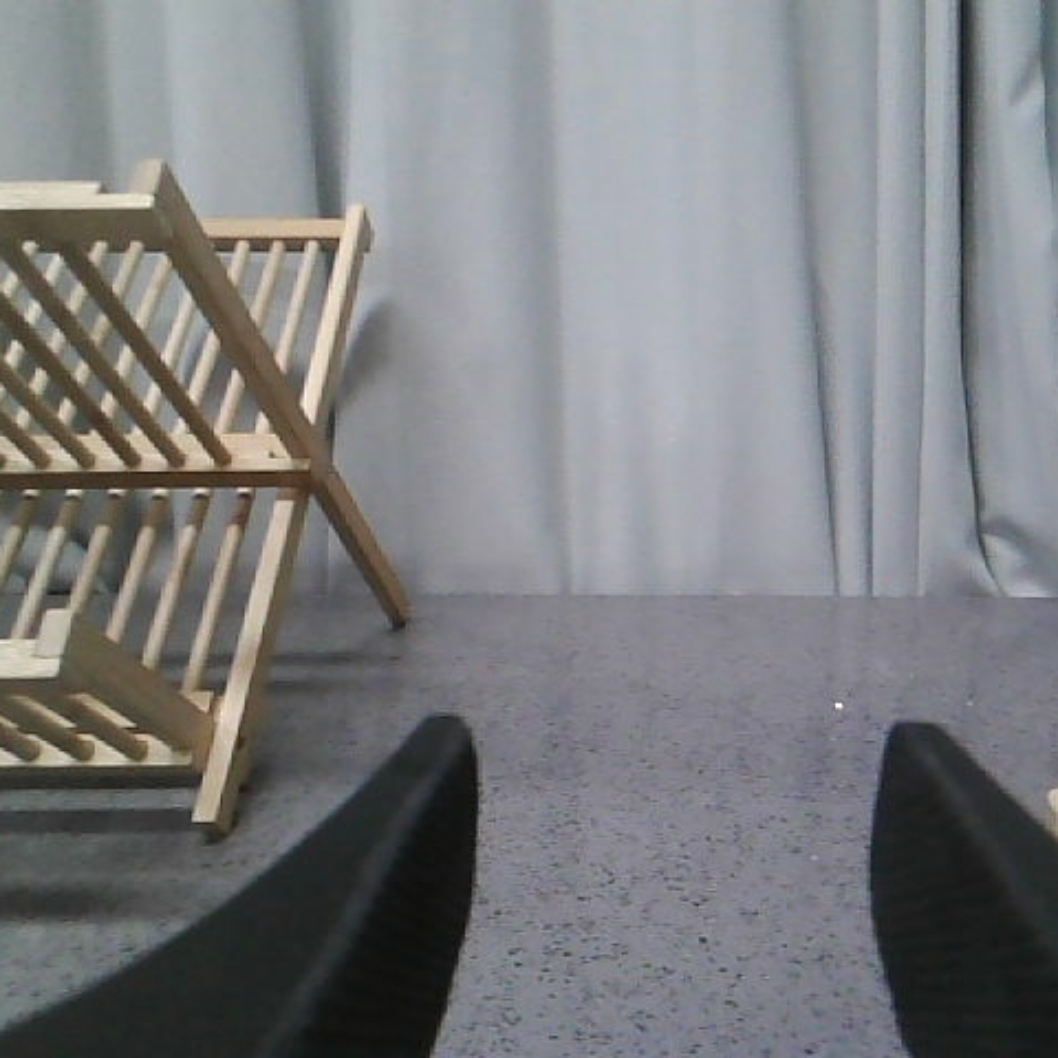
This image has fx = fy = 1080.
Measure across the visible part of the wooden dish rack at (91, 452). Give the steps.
Physical size ≈ 23.9 cm
Edges: (191, 210), (191, 781)
Apparent size = 781 - 210 = 571 px
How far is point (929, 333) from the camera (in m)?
0.739
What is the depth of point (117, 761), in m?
0.457
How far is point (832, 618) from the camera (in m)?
0.743
